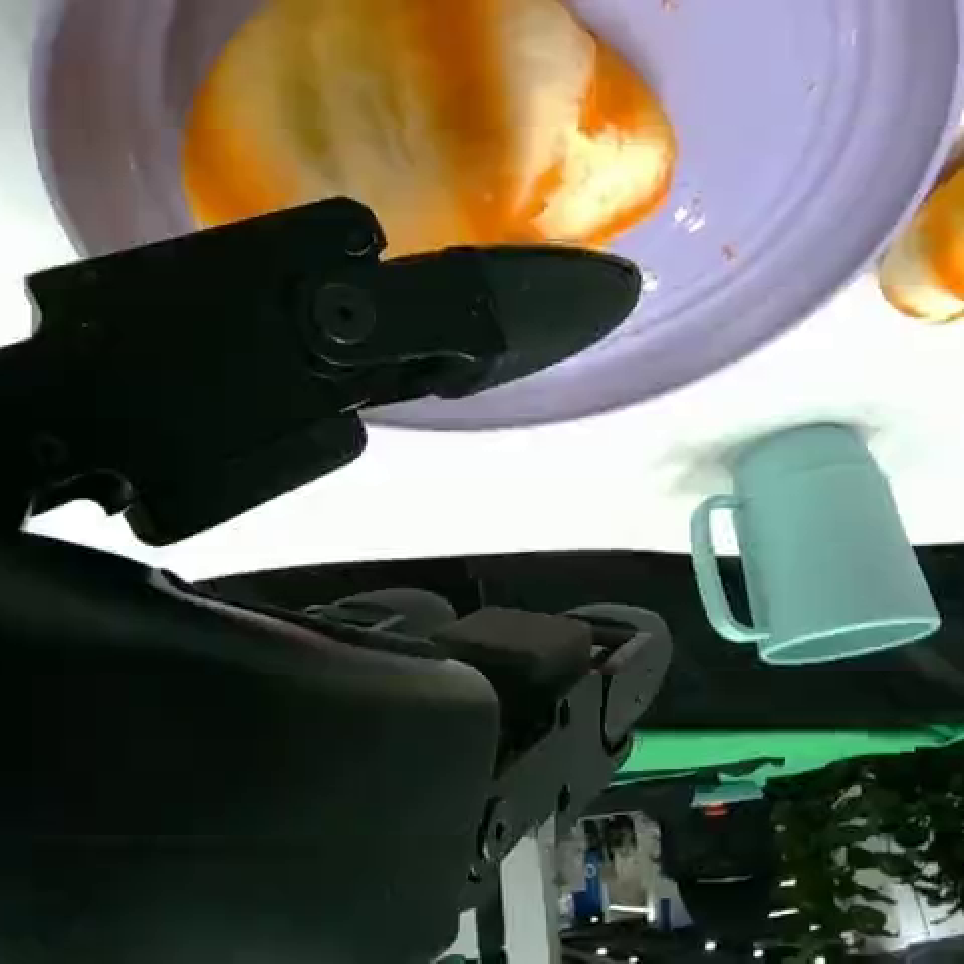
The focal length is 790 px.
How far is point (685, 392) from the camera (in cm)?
31.8
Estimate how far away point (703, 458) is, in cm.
37.6
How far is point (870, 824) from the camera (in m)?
3.653
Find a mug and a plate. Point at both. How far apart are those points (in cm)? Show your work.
Mug: at (838, 591), depth ≈ 32.0 cm
Plate: at (816, 109), depth ≈ 18.1 cm
Gap in the image plane ≈ 14.4 cm
Depth gap = 32.0 - 18.1 = 13.9 cm
Straight-line distance = √(gap in the image plane² + depth gap²) = √(14.4² + 13.9²) = 20.0 cm
